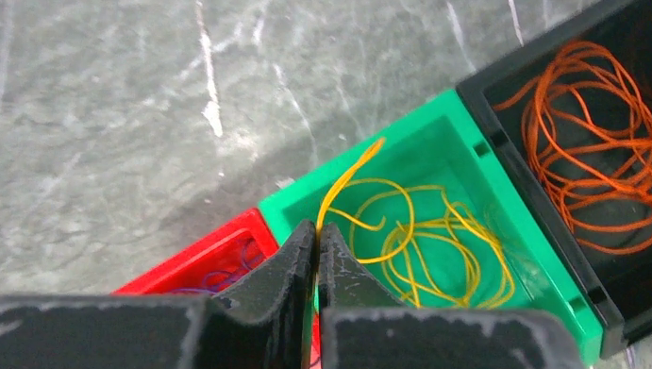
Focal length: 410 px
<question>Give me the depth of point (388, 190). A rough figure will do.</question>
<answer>about 28 cm</answer>
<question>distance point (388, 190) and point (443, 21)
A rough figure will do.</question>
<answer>about 13 cm</answer>
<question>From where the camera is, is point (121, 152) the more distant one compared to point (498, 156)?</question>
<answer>yes</answer>
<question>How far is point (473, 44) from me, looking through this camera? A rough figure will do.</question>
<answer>about 28 cm</answer>
